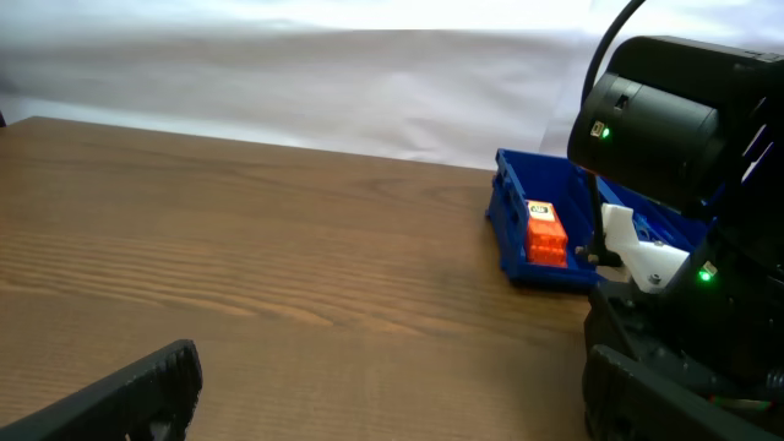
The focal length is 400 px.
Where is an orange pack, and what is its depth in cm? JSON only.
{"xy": [545, 234], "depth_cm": 39.4}
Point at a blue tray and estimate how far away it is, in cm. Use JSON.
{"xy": [534, 177], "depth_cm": 48.4}
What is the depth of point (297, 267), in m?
0.379
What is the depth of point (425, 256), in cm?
41.5
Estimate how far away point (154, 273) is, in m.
0.350
